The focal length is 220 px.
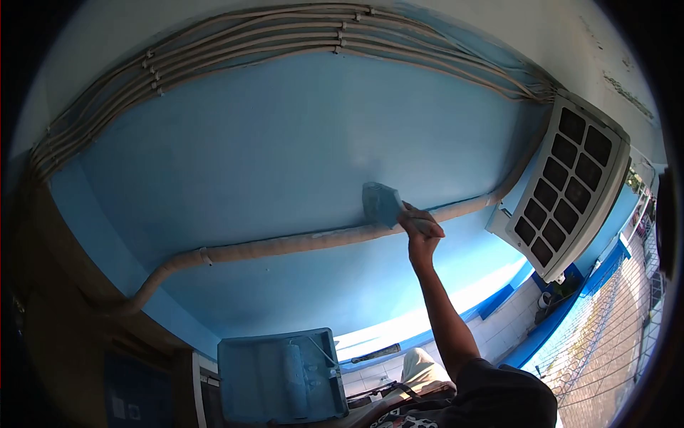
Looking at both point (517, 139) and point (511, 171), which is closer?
point (517, 139)

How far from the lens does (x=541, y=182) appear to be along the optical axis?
437mm

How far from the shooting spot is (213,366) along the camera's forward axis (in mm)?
666

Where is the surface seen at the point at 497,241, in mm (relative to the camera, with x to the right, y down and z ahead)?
(916, 110, 1026)

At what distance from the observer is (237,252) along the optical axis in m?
0.480

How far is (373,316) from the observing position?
3.272ft

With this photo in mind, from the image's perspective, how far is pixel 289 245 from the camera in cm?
51.7

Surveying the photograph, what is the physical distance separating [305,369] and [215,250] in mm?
425

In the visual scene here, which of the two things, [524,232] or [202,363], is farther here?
[202,363]

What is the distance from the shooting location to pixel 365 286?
2.709 ft

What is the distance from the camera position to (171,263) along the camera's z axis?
436mm

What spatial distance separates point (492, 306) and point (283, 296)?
9.593ft

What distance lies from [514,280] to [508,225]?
217.1 centimetres

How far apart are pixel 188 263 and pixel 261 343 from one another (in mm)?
348

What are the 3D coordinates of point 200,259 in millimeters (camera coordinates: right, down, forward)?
(-347, 92, 467)

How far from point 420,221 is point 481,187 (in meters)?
0.400

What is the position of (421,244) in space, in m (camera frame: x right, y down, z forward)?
(0.167, 0.044, 0.424)

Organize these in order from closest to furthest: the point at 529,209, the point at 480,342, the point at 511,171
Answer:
the point at 529,209, the point at 511,171, the point at 480,342

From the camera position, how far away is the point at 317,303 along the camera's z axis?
0.828 metres

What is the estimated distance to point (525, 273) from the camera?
1847 mm

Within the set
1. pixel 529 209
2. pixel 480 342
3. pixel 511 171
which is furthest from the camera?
pixel 480 342

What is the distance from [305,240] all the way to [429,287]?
305mm
